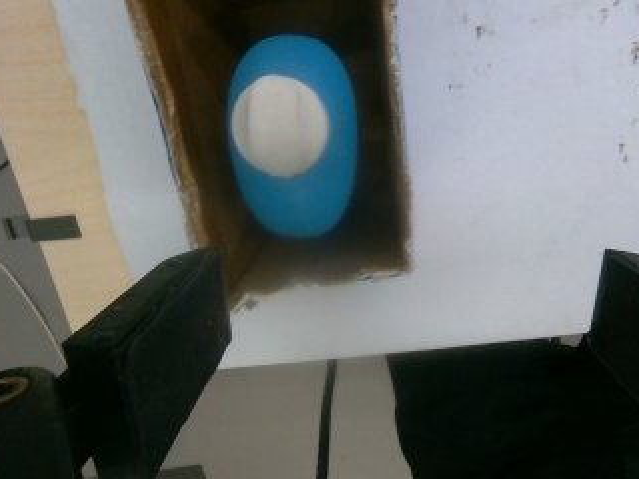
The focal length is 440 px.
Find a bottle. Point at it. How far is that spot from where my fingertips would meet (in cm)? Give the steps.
Where the fingertips would meet: at (403, 269), depth ≈ 11.4 cm
Bottle: at (294, 204), depth ≈ 18.4 cm
Forward = object depth − fingertip depth = 18.4 − 11.4 = 7.0 cm
Right of the fingertips ≈ -4.0 cm
Down from the fingertips ≈ -2.3 cm
Distance = √(forward² + right² + down²) = √(7.0² + (-4.0)² + (-2.3)²) = 8.4 cm
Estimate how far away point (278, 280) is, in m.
0.214
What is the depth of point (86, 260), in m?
0.409
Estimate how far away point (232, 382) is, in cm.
125.1
